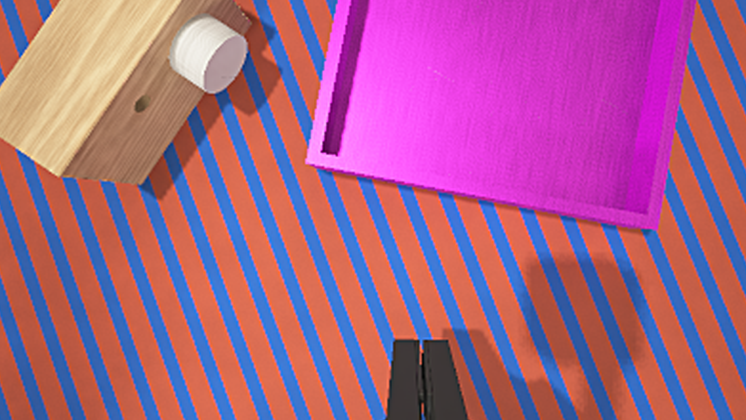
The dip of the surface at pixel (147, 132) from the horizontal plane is 90 deg.
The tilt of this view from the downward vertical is 3 deg.
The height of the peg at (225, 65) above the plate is 17 millimeters.
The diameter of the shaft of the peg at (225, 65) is 29 millimeters.
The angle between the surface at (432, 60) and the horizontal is 0 deg.
